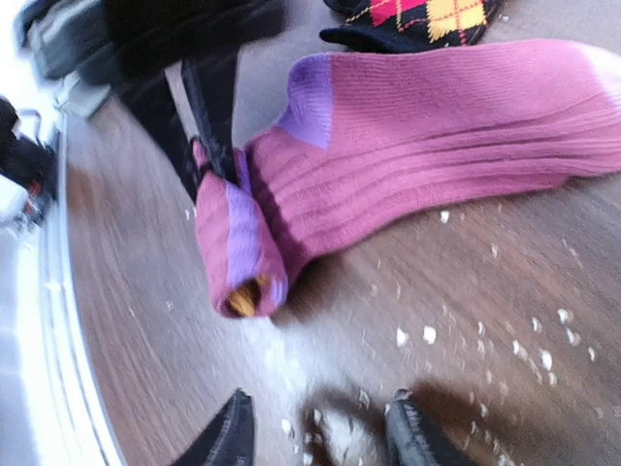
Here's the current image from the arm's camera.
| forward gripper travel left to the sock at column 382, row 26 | 12.5 cm |
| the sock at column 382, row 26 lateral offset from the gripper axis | 3.5 cm right |
